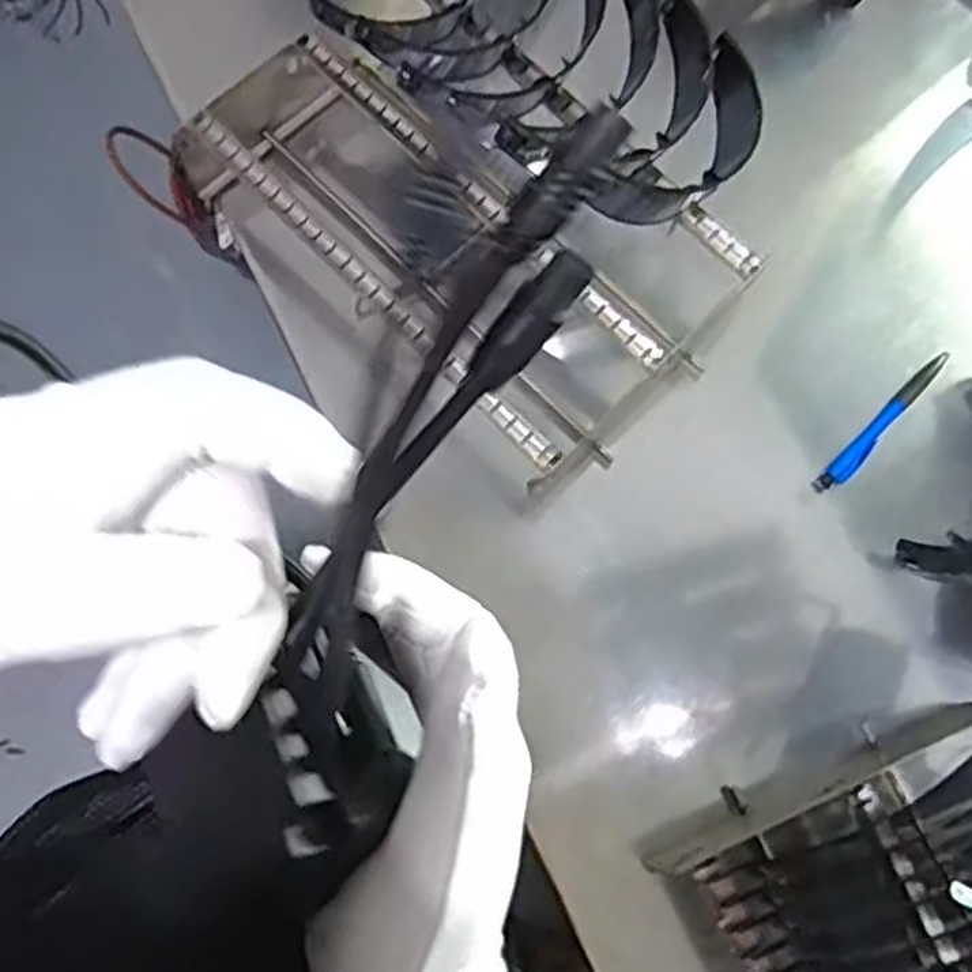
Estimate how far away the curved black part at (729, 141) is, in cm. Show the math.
Opposite edges: (742, 50), (606, 217)
True size across the view ≈ 12.8 cm
Size in pixels = √((742 − 606)² + (217 − 50)²) = 215 px
Focal length ≈ 910 px
Distance from the camera = focal length × true size / size in pixels = 910 × 12.8 / 215 = 54.2 cm
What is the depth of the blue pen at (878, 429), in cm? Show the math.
Opposite edges: (949, 354), (818, 493)
True size across the view ≈ 12.1 cm
Size in pixels = √((949 − 818)² + (493 − 354)²) = 191 px
Distance from the camera = focal length × true size / size in pixels = 910 × 12.1 / 191 = 57.6 cm
